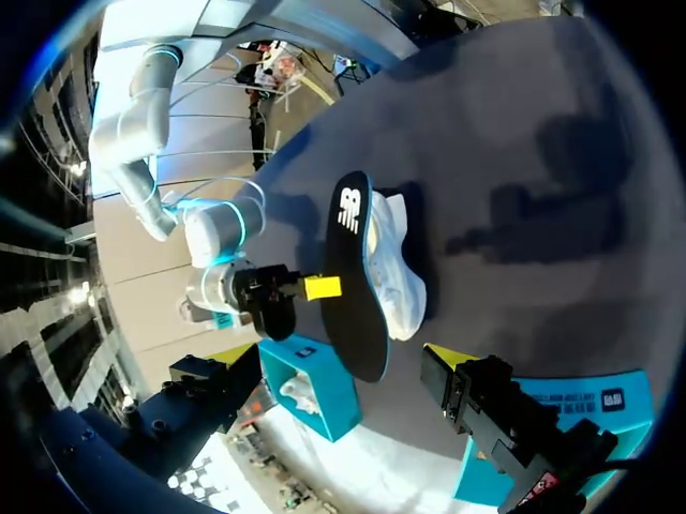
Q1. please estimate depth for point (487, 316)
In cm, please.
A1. about 32.3 cm

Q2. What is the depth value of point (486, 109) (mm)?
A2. about 244 mm

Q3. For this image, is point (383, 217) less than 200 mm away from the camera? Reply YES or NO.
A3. NO

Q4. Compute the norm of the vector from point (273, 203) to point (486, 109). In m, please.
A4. about 0.677 m

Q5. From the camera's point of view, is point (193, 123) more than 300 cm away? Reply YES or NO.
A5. NO

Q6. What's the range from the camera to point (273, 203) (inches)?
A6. about 29.0 in

